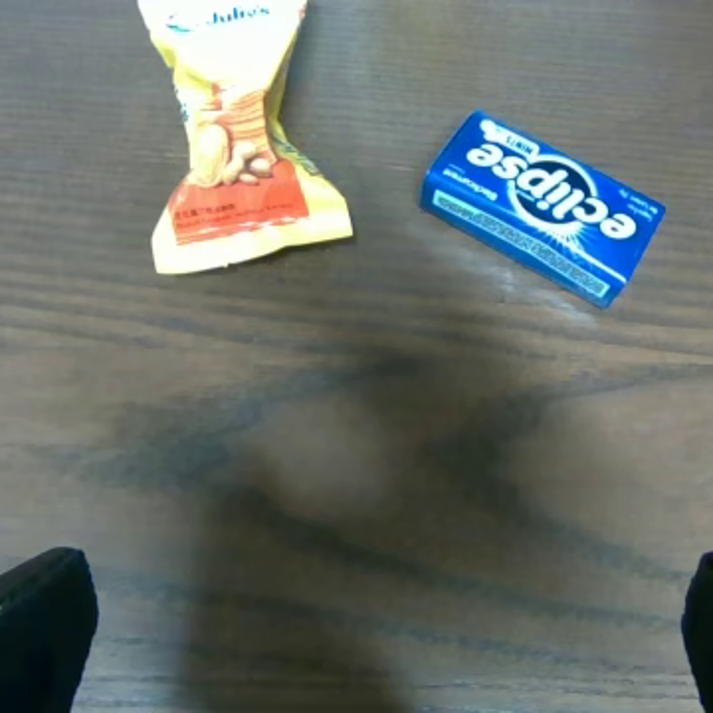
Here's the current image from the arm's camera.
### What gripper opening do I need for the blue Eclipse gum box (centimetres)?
3.8cm.

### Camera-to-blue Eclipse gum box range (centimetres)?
21.5cm.

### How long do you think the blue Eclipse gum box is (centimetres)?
7.6cm.

